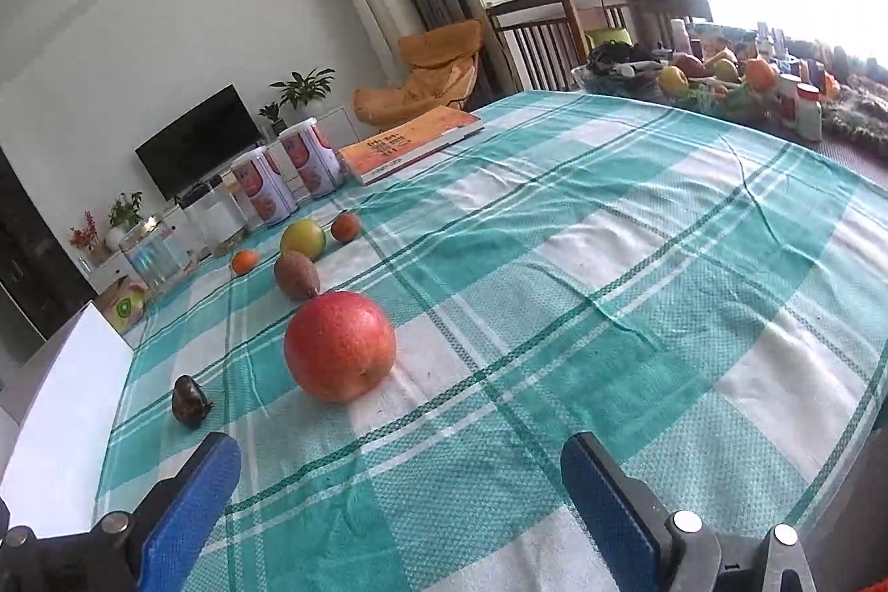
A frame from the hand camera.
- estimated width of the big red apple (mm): 66
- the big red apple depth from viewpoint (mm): 220
